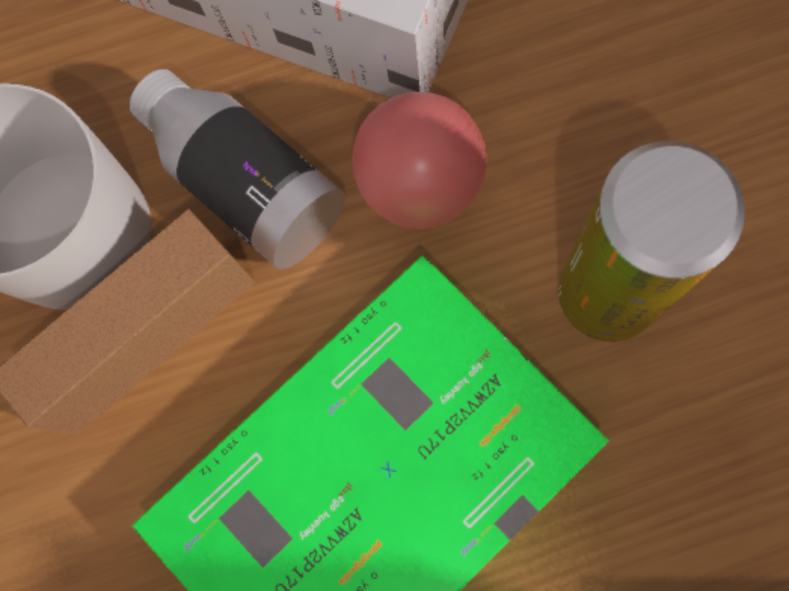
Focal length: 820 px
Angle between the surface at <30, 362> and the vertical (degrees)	90
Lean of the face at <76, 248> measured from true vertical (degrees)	1
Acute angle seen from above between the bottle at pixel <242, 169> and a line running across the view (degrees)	42
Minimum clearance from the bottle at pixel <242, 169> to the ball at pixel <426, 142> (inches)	0.3
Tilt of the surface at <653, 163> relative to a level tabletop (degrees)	0
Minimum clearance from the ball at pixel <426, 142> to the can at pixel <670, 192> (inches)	2.2
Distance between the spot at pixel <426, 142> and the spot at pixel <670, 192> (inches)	4.9
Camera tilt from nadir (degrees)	15
